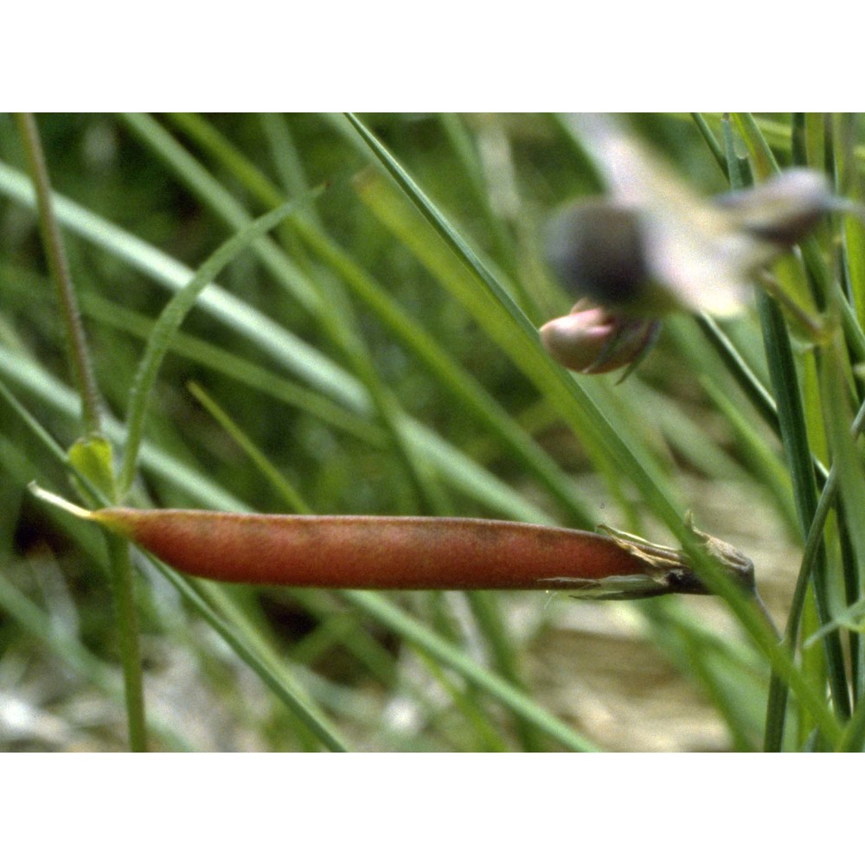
> The seed pod at (402, 554) — how wide is it in reality? Tell me briefly.
0.5 centimeters, roughly.
> Could you tell me how long the seed pod at (402, 554) is in the real world? Tell me briefly.
around 4.9 centimeters
> ok so the slender stem at (89, 425) and the seed pod at (402, 554), which one is further away from the camera in this shot
Tell me briefly.
The slender stem is further.
